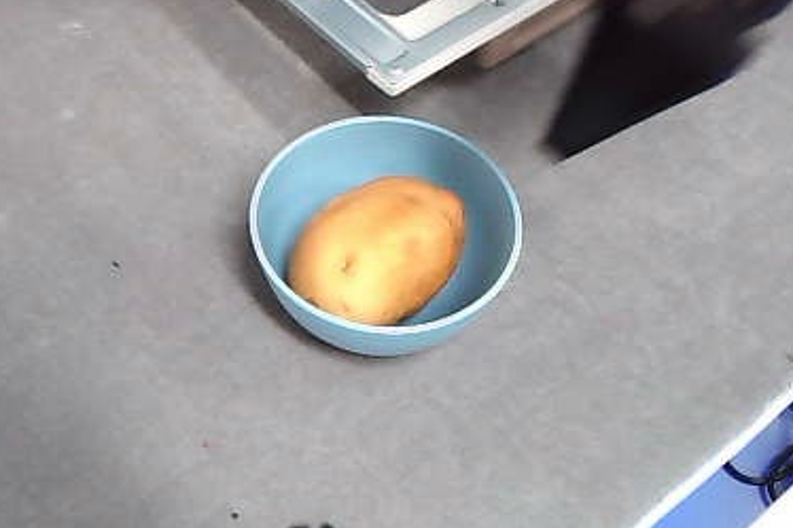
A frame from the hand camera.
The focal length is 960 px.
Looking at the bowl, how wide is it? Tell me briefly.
Just about 120 mm.
